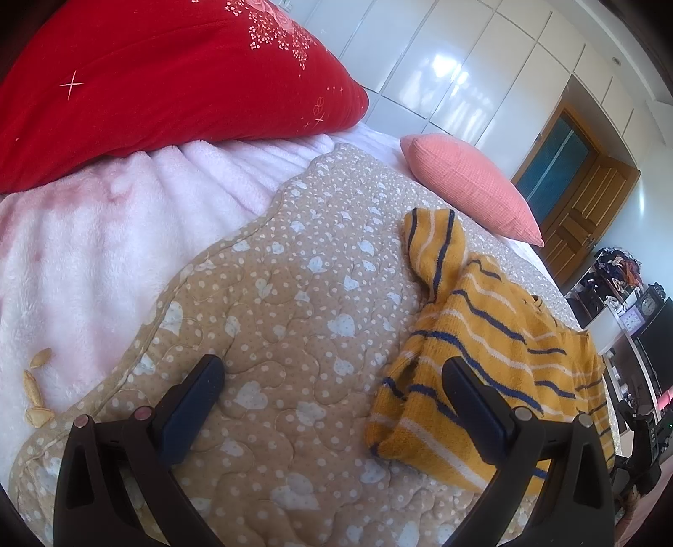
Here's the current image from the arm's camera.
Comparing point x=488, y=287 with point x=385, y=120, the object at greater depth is point x=385, y=120.
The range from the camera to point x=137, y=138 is 0.16 metres.
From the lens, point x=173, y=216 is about 0.15 metres away.
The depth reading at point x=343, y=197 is 0.28 metres.
